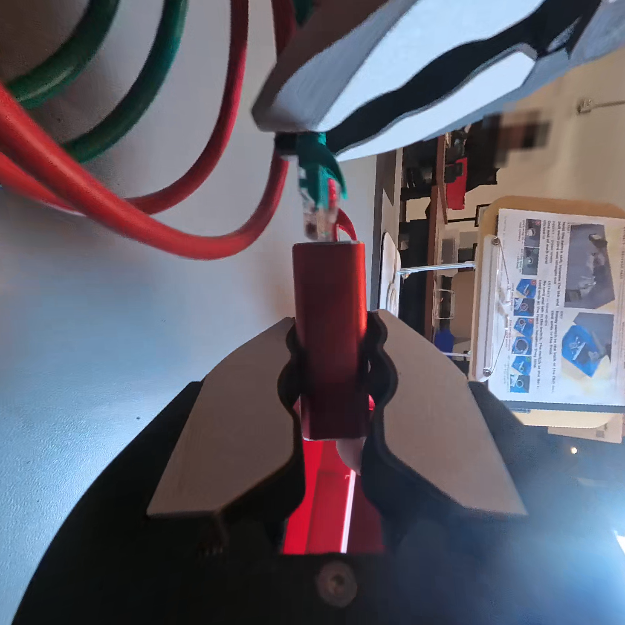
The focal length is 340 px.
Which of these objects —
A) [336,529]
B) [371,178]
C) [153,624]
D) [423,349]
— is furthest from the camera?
[371,178]

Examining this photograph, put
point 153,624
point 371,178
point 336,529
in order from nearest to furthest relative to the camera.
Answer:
point 153,624 < point 336,529 < point 371,178

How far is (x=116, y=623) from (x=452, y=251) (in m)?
2.084

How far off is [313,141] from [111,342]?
0.098 m

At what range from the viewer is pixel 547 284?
1.618 ft

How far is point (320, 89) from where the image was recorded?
99mm

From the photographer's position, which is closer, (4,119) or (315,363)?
(4,119)

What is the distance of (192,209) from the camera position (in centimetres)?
16.7

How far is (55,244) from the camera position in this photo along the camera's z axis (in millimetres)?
114

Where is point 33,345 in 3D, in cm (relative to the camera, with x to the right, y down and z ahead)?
(-8.2, 1.1, 10.7)

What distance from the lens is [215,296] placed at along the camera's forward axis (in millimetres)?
182

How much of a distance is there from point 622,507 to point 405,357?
2.180ft

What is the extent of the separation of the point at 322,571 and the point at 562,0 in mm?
163

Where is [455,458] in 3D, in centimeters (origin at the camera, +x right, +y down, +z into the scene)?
(3.0, 3.1, 6.8)

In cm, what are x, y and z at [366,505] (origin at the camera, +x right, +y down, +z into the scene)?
(5.1, 18.4, 30.7)

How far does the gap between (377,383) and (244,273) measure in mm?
126

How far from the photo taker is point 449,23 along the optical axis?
9.0 cm

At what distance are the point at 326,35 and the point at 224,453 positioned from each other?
10.2cm

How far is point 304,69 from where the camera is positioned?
0.096 m

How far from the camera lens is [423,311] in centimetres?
175.1

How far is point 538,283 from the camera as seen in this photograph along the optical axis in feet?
1.619

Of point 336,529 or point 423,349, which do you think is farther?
point 336,529
